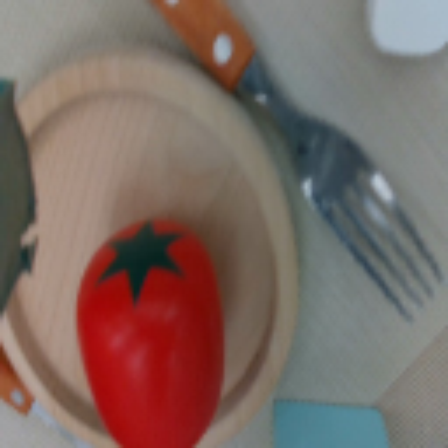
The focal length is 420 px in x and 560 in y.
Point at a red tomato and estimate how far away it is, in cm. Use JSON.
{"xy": [152, 334], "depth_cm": 14.0}
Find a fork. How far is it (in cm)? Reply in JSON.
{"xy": [334, 176], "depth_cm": 16.8}
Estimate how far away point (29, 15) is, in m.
0.160
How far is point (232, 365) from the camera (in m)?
0.191
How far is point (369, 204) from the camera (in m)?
0.176
